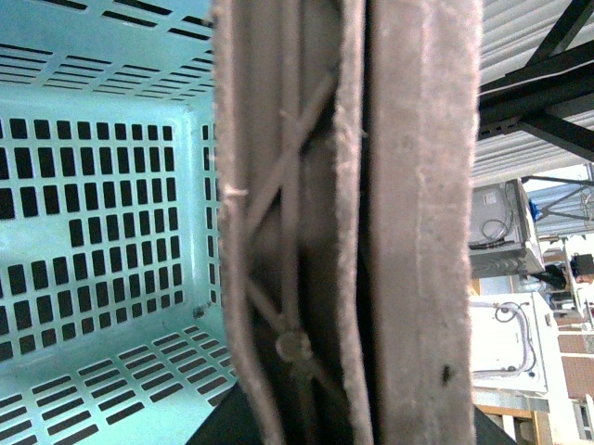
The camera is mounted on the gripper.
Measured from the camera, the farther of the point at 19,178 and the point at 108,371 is the point at 108,371.
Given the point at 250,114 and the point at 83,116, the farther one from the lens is the point at 83,116.
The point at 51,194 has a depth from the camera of 10.7 inches.
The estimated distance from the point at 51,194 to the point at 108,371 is 5.7 inches.
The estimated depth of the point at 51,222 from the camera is 10.8 inches.
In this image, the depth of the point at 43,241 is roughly 10.7 inches.
